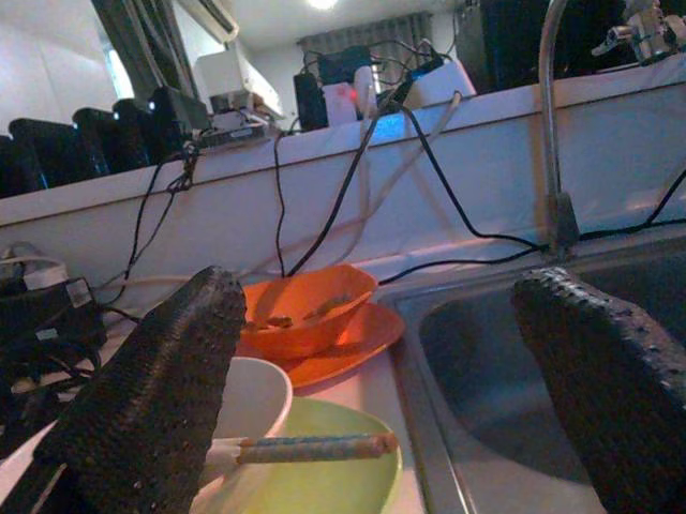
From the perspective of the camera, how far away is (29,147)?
629 mm

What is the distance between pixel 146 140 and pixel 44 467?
0.679 m

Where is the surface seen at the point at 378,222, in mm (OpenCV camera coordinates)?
(48, -47, 610)

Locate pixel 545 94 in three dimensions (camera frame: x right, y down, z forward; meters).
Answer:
(0.245, -0.196, 0.526)

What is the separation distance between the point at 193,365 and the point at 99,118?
70.3 cm

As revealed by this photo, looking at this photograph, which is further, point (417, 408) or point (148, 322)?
point (417, 408)

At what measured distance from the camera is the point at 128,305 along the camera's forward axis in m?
0.640

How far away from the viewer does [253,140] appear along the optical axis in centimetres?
54.7

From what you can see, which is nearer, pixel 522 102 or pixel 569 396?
pixel 569 396

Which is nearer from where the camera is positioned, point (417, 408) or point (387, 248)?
point (417, 408)

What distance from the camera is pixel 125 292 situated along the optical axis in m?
0.637

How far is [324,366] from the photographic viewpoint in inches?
16.31

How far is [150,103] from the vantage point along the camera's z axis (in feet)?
2.059

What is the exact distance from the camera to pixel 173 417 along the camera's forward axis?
0.221 feet

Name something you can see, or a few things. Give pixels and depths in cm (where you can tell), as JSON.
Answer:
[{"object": "chopstick", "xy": [312, 447], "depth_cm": 16.1}, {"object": "white bowl", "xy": [253, 396]}, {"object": "green plate", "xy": [321, 482], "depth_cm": 25.8}]

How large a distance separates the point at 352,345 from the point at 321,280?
11.5 cm

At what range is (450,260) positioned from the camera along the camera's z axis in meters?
0.616

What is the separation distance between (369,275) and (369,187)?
0.158 meters
